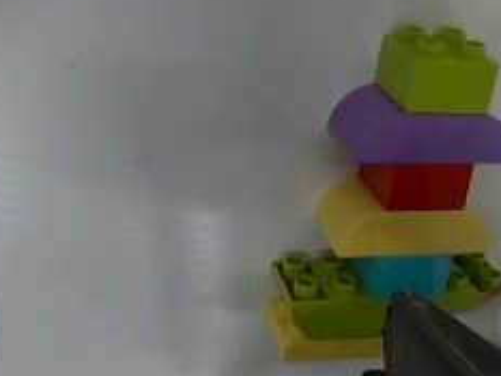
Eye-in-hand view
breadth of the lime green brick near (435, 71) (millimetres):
42
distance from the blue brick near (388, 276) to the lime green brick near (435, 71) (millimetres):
81
